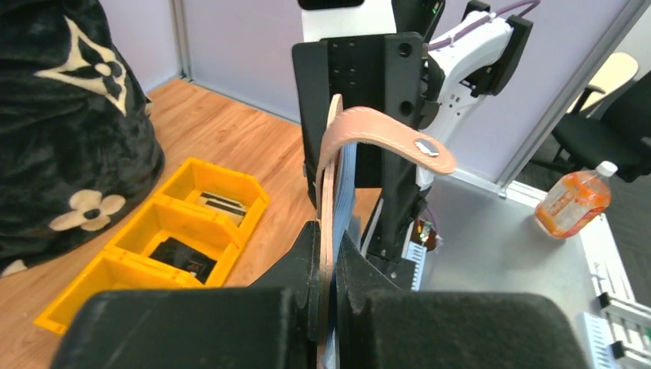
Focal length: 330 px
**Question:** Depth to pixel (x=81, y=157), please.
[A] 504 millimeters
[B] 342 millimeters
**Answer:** [A]

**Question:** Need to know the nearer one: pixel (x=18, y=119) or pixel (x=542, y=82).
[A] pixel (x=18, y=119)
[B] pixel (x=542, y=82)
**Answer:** [A]

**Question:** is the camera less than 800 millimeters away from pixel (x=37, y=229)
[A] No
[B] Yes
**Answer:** [B]

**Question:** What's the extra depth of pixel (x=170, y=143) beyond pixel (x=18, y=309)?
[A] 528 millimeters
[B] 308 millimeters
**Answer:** [B]

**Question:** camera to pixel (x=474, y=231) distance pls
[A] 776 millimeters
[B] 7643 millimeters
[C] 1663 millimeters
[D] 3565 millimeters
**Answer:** [A]

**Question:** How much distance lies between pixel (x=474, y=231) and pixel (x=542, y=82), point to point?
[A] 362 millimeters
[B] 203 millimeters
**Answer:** [A]

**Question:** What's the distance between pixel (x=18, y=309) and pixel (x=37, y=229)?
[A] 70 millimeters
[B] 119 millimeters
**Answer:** [B]

